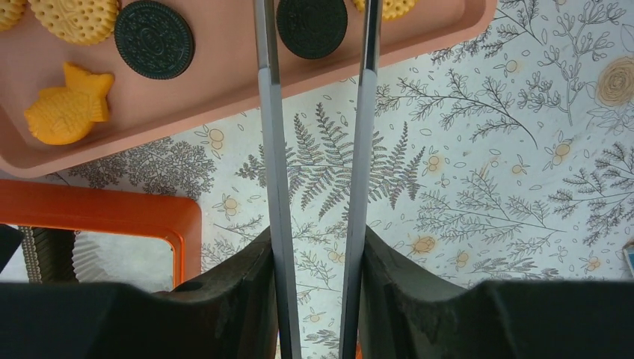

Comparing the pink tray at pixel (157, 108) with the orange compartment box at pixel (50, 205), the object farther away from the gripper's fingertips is the orange compartment box.
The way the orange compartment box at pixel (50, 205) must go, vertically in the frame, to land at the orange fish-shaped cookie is up.
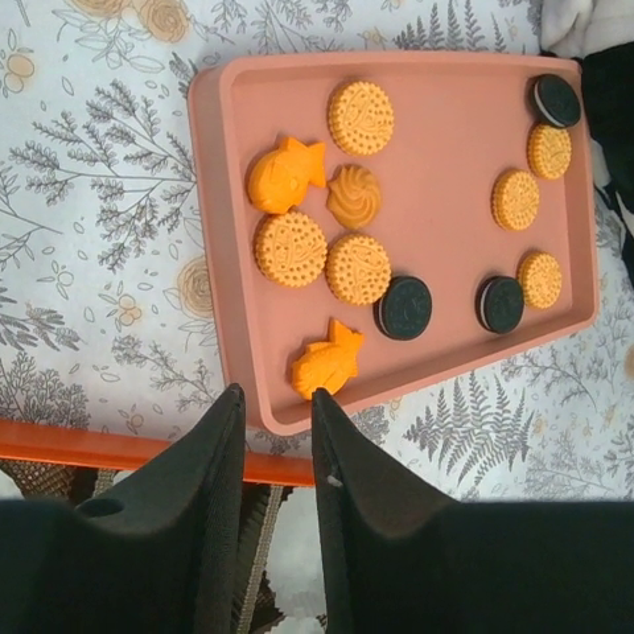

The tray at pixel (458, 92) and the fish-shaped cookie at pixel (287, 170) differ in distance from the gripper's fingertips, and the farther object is the tray.
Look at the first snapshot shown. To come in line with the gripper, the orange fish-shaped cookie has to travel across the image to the right.
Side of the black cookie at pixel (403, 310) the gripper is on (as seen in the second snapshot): left
